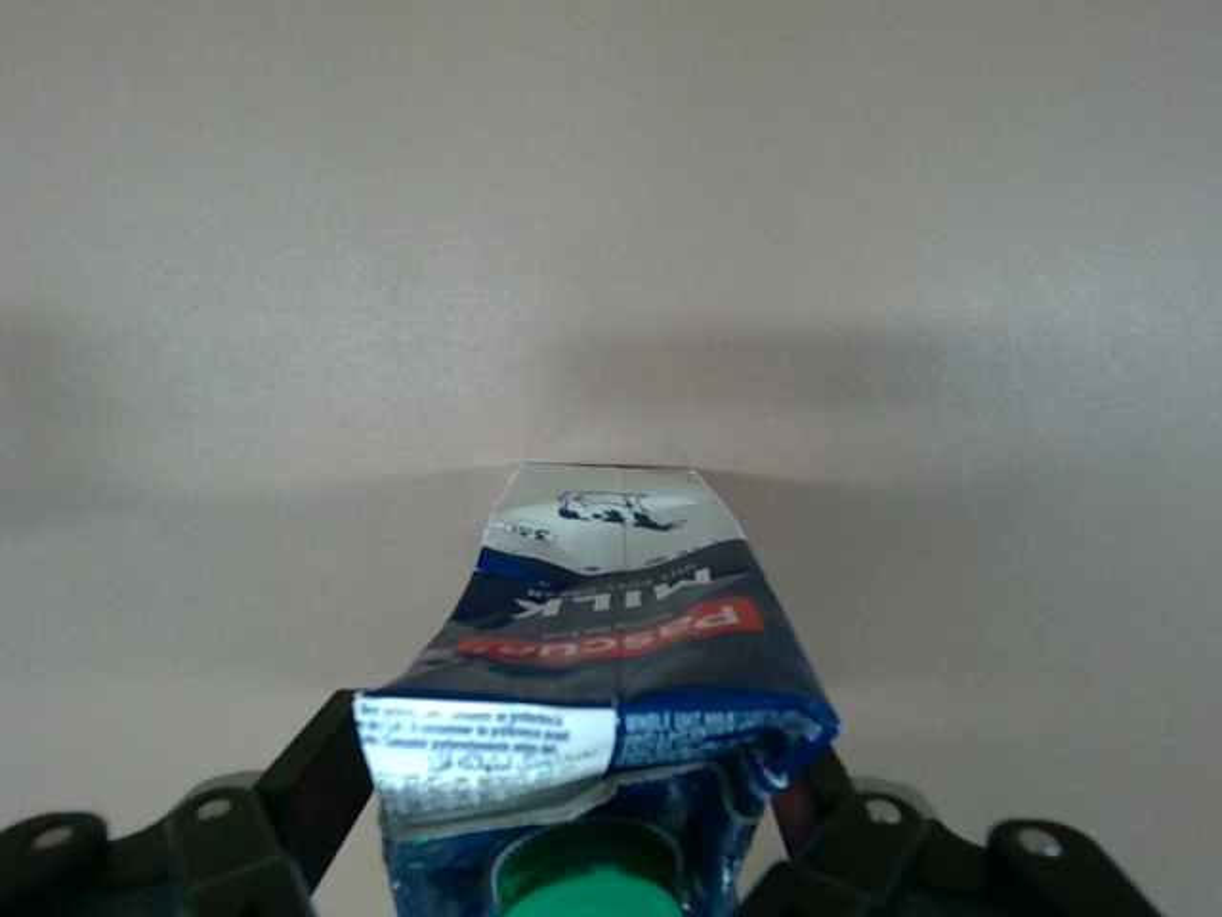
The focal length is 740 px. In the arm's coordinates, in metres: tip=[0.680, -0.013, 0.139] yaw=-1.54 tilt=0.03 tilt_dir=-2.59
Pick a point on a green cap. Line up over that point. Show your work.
Green cap: at (592, 868)
Where the gripper would land: (587, 587)
Gap right in the picture: about 0.006 m
Gap up in the picture: about 0.011 m (measured parallel to the ground, though from here the point appears below the landing spot)
Picture right, in the arm's axes = (cos(yaw), sin(yaw)) = (cos(-1.54), sin(-1.54)) = (0.031, -1.000)
Picture up, in the arm's axes = (-sin(yaw), cos(yaw)) = (1.000, 0.031)
Move = gap right * picture right + gap up * picture up = 0.006 * (0.031, -1.000) + 0.011 * (1.000, 0.031) = (0.011, -0.006) m
New position = tip + move = (0.680, -0.013) + (0.011, -0.006) = (0.691, -0.019) m
Distance to move = sqrt(0.011^2 + (-0.006)^2) = 0.013 m
Already lined up (within 0.02 m)? 0.013 < 0.02, so yes
